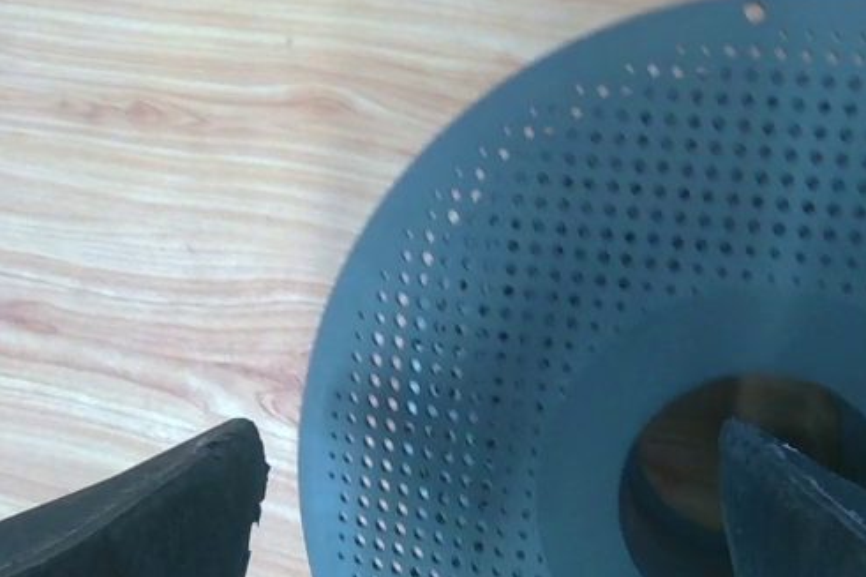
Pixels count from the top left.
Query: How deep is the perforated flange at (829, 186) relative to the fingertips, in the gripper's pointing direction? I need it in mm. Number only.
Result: 31
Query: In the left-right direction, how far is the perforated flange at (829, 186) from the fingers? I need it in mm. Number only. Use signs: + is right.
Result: +64
